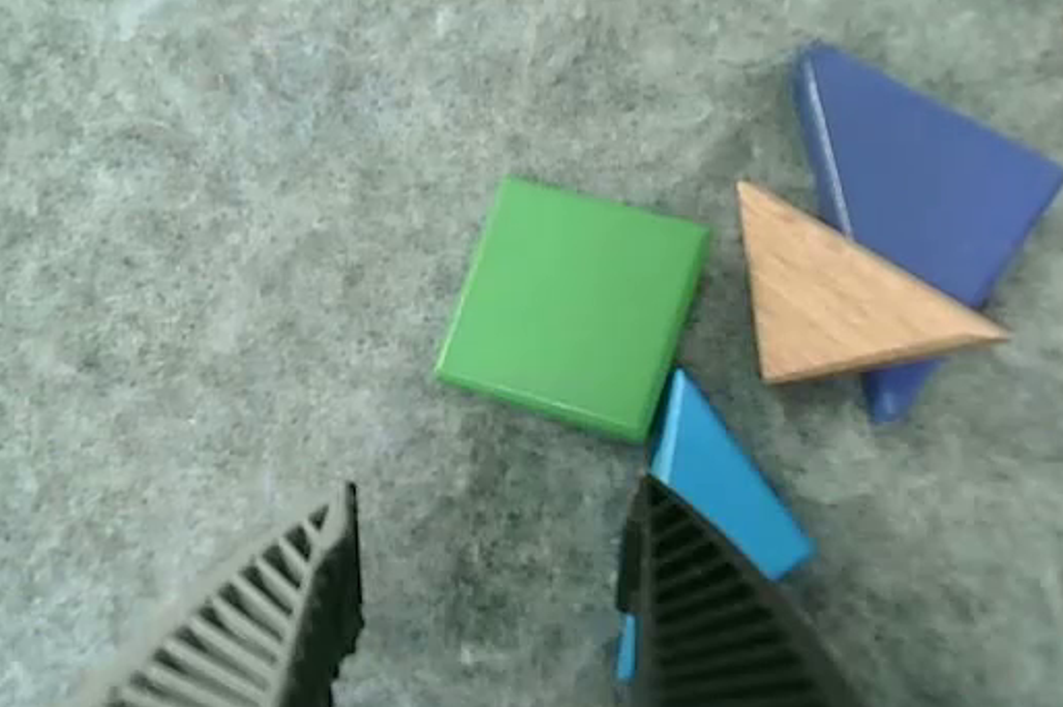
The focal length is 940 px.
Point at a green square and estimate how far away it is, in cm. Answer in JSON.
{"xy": [573, 302], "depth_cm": 13.6}
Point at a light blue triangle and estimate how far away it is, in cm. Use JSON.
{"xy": [720, 497], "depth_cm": 12.5}
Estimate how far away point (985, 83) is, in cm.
14.7
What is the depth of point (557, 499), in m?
0.139
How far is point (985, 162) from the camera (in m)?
0.135
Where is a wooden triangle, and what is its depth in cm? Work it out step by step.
Location: (844, 302)
Opposite edges: (803, 379), (875, 255)
Apparent size = √((875 − 803)² + (379 − 255)²) = 143 px
Physical size ≈ 1.9 cm
Depth = focal length × physical size ÷ apparent size = 940 × 1.9 ÷ 143 = 12.5 cm
